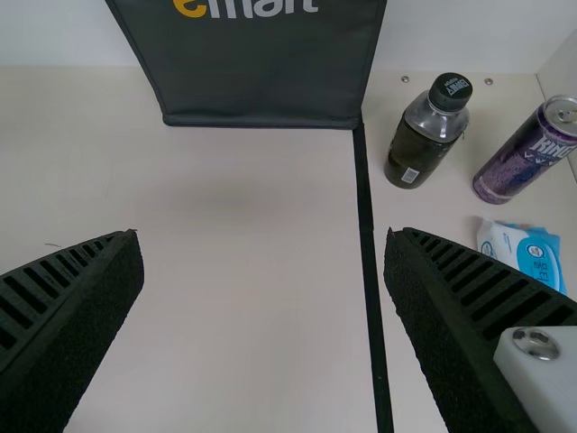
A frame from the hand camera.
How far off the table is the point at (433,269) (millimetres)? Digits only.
352
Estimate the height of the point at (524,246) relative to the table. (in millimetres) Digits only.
54
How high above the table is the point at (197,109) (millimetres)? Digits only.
31
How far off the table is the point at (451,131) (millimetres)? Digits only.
122
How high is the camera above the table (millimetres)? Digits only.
437
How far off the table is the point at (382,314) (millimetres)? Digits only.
0
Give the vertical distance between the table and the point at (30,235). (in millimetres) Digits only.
0
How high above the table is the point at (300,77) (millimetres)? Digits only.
92
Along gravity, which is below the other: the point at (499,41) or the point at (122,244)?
point at (499,41)
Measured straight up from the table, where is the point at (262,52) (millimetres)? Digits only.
131
